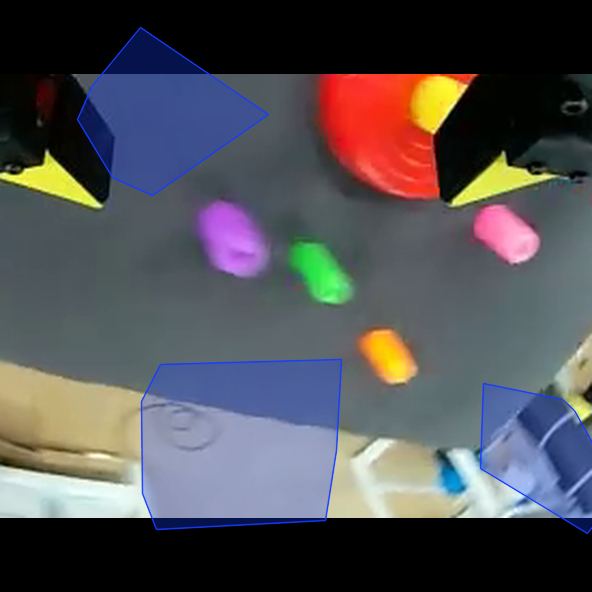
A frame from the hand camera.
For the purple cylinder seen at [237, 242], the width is 0.044 m.
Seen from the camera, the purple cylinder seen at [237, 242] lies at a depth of 0.313 m.
